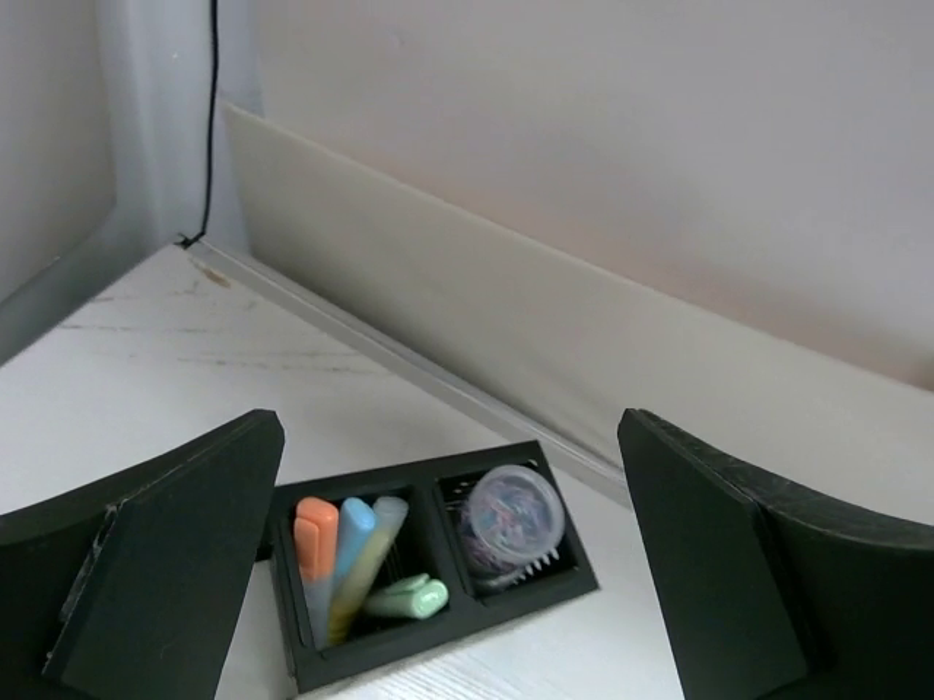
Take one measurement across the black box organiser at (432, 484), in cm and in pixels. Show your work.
Actual size: about 10.5 cm
Opposite edges: (390, 467), (448, 643)
Apparent size = sqrt((448 - 390)^2 + (643 - 467)^2) = 185 px
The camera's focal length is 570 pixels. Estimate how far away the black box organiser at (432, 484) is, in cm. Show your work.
Depth = focal length * actual size / apparent size = 570 * 10.5 / 185 = 32.4 cm
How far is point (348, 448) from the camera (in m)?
0.492
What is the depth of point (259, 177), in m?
0.563
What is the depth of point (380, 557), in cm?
34.7
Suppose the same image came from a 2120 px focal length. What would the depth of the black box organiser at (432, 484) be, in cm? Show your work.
Depth = focal length * actual size / apparent size = 2120 * 10.5 / 185 = 120.3 cm
